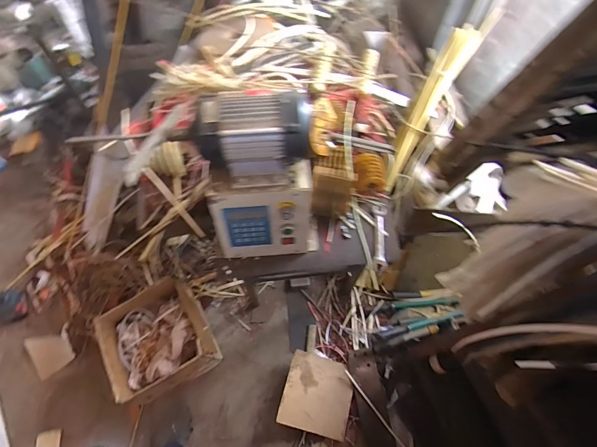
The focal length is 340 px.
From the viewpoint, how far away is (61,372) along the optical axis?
1.254 metres

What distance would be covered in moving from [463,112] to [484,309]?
115.0 cm

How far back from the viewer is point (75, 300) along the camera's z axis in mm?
1394

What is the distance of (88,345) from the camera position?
1.307 meters

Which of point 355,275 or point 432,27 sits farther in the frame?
point 432,27

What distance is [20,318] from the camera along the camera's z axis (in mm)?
1332

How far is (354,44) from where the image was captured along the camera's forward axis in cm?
141.8

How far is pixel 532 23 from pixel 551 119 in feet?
2.952

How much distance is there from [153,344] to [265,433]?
1.624 ft

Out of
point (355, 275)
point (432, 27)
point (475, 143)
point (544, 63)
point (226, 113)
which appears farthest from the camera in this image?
point (432, 27)

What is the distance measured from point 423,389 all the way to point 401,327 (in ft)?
0.671

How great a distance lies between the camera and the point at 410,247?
1201mm

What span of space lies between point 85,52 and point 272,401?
1.505 meters

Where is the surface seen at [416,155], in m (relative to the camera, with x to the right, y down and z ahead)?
(0.461, -0.265, 1.344)

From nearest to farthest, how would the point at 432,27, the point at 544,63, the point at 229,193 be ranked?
the point at 229,193
the point at 544,63
the point at 432,27

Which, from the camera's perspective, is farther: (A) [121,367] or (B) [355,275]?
(B) [355,275]

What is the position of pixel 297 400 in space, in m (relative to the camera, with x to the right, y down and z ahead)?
(-0.005, 0.606, 1.180)

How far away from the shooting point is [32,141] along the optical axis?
1639mm

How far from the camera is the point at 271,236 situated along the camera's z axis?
0.818 meters

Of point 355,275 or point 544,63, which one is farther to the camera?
point 355,275

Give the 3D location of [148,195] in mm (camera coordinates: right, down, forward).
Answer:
(-442, -84, 1015)

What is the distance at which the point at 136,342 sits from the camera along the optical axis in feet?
3.511

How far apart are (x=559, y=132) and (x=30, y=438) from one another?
68.18 inches
